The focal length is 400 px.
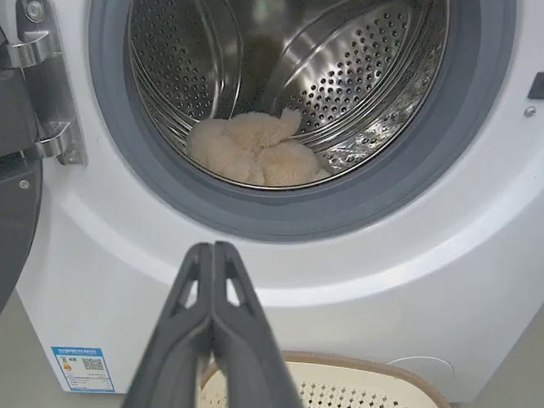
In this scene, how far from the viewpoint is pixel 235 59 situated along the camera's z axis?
69.6 centimetres

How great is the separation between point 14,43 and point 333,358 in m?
0.465

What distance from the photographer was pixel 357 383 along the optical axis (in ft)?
1.665

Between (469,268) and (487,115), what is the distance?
0.531ft

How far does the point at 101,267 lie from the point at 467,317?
0.423m

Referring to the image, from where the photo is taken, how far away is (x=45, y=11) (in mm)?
295

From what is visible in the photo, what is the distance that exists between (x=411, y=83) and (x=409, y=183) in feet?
1.224

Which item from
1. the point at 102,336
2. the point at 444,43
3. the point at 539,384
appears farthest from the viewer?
the point at 539,384

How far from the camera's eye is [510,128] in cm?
37.7

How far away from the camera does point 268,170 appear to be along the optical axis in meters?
0.541

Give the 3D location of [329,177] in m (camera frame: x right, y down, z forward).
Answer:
(0.065, -0.030, 0.491)

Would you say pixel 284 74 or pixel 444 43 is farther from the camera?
pixel 284 74

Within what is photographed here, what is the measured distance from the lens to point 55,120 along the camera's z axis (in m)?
0.337

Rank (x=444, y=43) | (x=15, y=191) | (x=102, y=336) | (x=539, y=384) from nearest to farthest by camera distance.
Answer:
(x=15, y=191), (x=444, y=43), (x=102, y=336), (x=539, y=384)

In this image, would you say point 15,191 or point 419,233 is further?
point 419,233

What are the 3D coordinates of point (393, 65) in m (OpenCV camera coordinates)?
(0.204, -0.235, 0.728)

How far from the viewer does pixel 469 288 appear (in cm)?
45.6

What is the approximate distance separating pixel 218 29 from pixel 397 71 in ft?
1.035

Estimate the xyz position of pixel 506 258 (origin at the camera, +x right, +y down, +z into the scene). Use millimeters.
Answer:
(238, 57, 433)

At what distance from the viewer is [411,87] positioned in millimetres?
702

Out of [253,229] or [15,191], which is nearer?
[15,191]

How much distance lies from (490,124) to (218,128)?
316 mm

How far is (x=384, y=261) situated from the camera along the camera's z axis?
0.453 meters
